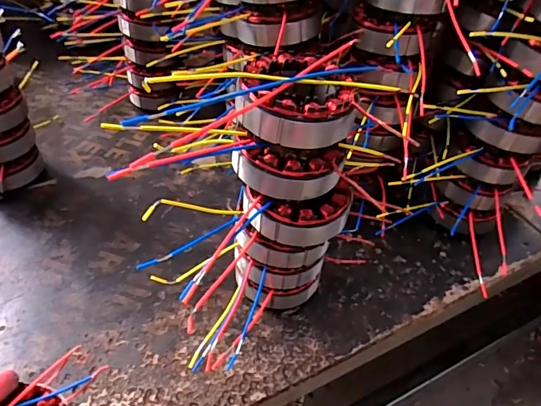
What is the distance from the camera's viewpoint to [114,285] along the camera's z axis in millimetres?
438

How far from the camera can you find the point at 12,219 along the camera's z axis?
49.0 centimetres

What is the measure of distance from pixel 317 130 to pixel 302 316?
20.8 centimetres

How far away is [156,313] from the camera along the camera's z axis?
0.420 metres

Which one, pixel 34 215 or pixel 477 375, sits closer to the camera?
pixel 34 215

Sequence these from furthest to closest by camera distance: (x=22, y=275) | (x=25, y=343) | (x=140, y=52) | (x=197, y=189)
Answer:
1. (x=140, y=52)
2. (x=197, y=189)
3. (x=22, y=275)
4. (x=25, y=343)

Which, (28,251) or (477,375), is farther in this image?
(477,375)

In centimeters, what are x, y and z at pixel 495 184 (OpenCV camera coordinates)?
(25.0, -2.1, 47.0)

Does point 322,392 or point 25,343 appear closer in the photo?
point 25,343

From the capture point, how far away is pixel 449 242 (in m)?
0.512

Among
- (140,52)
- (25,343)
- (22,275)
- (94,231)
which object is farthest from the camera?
(140,52)

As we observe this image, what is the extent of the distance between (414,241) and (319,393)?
0.564m

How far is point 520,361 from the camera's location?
97.3 centimetres

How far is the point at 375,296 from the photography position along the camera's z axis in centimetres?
45.0

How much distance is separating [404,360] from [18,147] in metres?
0.847

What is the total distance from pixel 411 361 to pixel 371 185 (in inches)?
22.51

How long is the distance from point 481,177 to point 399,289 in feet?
0.511

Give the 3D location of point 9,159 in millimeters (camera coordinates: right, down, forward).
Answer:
(-305, -51, 494)

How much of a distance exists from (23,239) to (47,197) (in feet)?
0.234

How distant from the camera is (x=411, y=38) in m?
0.415

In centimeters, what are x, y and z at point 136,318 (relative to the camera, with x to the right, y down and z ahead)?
(-13.1, 11.3, 41.6)

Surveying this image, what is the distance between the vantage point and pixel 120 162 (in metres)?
0.580

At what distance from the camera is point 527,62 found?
38.9cm
